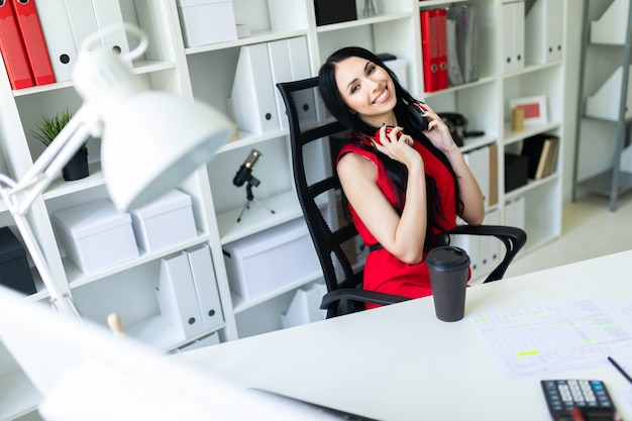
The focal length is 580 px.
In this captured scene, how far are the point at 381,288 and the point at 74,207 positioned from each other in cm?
120

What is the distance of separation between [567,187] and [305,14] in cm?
266

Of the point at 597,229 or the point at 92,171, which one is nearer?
the point at 92,171

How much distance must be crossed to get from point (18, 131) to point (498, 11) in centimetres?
223

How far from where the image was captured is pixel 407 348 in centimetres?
122

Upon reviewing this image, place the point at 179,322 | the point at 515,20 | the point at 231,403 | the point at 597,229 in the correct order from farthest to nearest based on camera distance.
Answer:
the point at 597,229
the point at 515,20
the point at 179,322
the point at 231,403

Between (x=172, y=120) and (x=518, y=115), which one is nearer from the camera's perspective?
(x=172, y=120)

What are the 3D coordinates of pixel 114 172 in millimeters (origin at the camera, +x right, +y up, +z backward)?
(-219, 42, -626)

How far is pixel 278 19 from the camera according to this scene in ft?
7.98

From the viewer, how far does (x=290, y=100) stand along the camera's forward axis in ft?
5.97

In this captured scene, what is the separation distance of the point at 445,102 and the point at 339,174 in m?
1.61

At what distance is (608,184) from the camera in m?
3.97

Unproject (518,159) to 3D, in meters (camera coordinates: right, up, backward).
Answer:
(1.14, 0.29, -3.24)

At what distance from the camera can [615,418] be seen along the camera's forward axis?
93cm

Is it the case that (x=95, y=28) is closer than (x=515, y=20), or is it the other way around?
(x=95, y=28)

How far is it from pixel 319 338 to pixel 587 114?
3264 millimetres

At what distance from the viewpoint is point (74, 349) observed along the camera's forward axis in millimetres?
550

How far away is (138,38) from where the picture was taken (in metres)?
2.19

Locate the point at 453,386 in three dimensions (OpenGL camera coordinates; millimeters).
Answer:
(262, -334, -1096)

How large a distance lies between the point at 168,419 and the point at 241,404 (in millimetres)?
111

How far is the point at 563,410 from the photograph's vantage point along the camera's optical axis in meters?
0.99

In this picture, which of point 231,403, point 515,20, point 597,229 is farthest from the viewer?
point 597,229

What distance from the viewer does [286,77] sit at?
2244 mm
